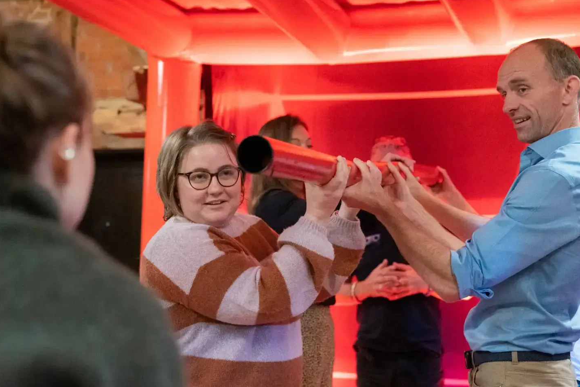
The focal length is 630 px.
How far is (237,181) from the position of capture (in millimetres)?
1445

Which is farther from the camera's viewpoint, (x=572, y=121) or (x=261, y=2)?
(x=261, y=2)

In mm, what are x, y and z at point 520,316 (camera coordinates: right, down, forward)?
(524, 279, 1445)

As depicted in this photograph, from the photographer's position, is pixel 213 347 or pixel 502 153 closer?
pixel 213 347

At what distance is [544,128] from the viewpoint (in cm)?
159

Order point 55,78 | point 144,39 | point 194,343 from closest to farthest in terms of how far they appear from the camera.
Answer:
point 55,78 → point 194,343 → point 144,39

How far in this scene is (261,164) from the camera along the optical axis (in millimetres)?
1088

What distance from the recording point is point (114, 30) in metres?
2.67

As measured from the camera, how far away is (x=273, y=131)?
2.26 meters

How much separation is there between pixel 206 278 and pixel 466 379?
230cm

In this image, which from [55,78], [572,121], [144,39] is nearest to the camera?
[55,78]

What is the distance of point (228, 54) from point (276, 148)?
207cm

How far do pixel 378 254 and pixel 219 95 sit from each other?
4.61ft

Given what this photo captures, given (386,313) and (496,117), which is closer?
(386,313)

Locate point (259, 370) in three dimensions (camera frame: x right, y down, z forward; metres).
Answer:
(-0.06, 0.37, 1.31)

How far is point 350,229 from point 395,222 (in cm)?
12

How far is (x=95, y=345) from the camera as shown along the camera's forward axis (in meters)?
0.53

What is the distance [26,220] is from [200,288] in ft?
2.29

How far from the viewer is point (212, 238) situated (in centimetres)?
132

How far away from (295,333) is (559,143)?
789 millimetres

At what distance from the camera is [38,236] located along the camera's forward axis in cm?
56

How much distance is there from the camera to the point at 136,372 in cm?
55

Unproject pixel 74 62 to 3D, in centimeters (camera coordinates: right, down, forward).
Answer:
(-22, -13, 65)
